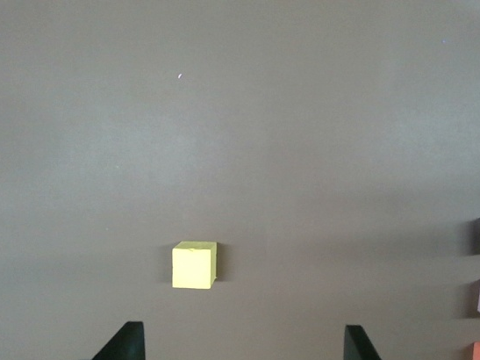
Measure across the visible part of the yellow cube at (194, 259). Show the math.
Physical size ≈ 7.4 cm
Edges: (194, 241), (194, 288)
Size in pixels = 288 - 241 = 47 px
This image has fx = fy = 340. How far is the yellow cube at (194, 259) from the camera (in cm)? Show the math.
Depth = focal length * physical size / size in pixels = 340 * 7.4 / 47 = 53.5 cm
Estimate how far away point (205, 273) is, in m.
0.526
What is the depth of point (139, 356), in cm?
13.7
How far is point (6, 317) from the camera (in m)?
0.599
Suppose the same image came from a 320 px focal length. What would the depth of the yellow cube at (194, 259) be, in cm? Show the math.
Depth = focal length * physical size / size in pixels = 320 * 7.4 / 47 = 50.4 cm
